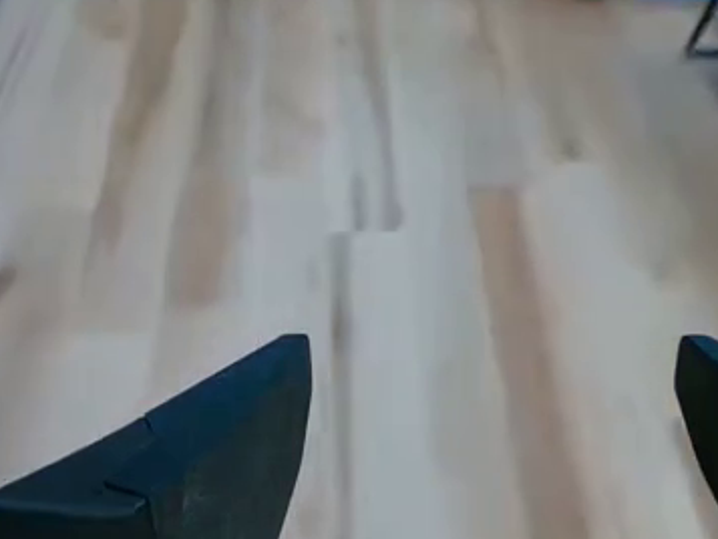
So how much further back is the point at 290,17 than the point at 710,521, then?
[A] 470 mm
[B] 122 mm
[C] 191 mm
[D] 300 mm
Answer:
[C]
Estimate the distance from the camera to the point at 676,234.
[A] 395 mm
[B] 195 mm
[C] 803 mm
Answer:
[A]
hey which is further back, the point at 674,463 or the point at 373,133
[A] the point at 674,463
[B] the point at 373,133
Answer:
[B]
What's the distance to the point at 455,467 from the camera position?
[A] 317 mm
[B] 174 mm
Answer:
[A]
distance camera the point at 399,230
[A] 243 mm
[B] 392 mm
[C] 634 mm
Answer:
[B]
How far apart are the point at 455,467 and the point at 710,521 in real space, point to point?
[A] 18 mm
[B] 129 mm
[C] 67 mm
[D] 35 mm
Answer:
[B]
